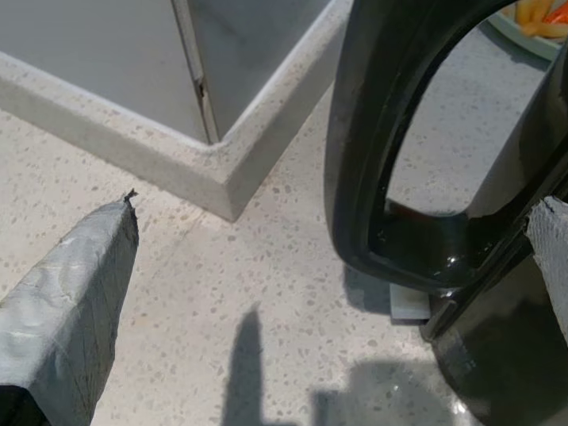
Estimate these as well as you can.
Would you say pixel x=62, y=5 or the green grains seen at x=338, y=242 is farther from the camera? I can't see the green grains here.
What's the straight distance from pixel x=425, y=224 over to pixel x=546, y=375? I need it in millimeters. 68 millimetres.
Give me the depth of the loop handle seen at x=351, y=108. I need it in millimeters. 123 millimetres.
